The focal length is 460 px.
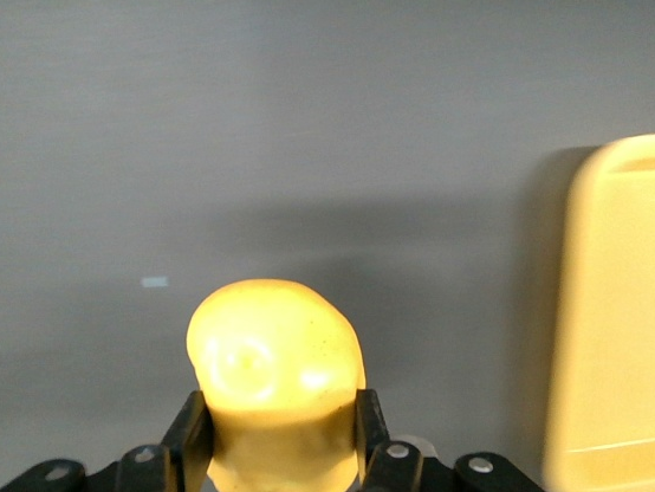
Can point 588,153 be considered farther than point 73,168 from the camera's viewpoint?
Yes

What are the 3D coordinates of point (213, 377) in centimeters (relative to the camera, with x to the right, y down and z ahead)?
(-3.5, 4.0, 13.8)

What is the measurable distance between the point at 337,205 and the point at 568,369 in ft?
0.642

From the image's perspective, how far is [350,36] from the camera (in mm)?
261

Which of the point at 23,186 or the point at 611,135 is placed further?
the point at 611,135

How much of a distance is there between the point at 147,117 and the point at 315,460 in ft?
0.660

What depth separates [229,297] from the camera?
0.146 meters

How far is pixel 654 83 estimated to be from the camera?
0.981 ft

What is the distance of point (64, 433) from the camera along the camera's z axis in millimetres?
282

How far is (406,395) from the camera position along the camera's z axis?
12.56 inches

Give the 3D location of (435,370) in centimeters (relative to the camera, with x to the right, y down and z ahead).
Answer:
(7.5, 8.7, 31.9)

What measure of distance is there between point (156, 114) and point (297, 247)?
0.110 m

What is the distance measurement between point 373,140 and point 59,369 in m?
0.237

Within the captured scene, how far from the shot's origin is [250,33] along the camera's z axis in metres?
0.252

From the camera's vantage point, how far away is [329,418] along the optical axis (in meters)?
0.141

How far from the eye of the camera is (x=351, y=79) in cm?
26.7

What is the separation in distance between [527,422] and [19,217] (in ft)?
1.203

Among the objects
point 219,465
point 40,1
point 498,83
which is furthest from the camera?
point 498,83

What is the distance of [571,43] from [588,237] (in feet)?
0.401

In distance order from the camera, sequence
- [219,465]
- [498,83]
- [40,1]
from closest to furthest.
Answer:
[219,465] → [40,1] → [498,83]

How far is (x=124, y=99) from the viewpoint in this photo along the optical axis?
0.813ft

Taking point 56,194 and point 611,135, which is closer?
point 56,194

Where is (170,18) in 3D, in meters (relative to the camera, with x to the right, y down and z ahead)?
(-0.083, -0.121, 0.243)
